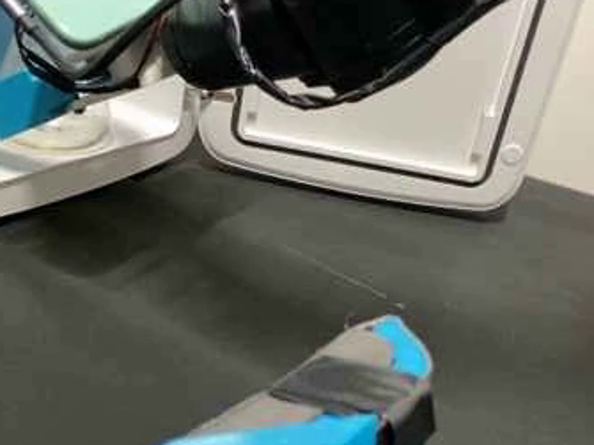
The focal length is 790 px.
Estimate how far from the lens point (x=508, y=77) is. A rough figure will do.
61 centimeters.
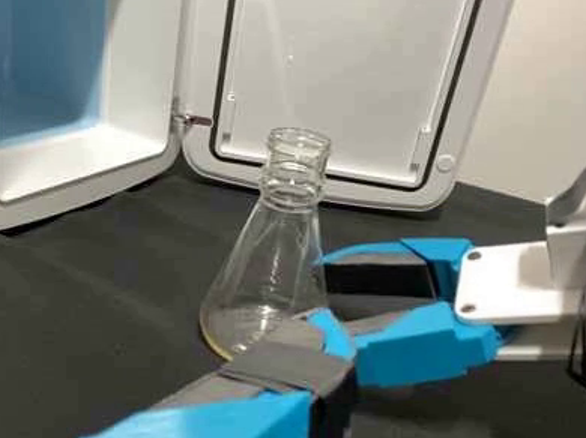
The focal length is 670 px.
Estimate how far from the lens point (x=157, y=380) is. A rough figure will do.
35 centimeters.
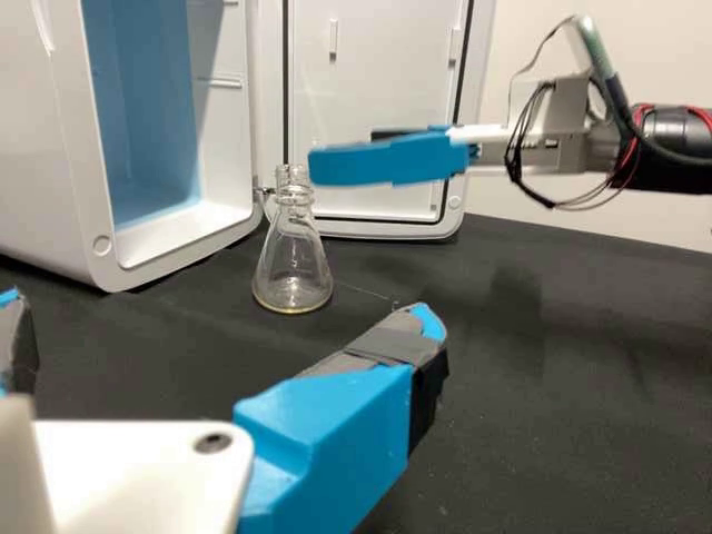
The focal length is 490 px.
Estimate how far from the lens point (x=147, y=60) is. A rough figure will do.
64 centimeters.
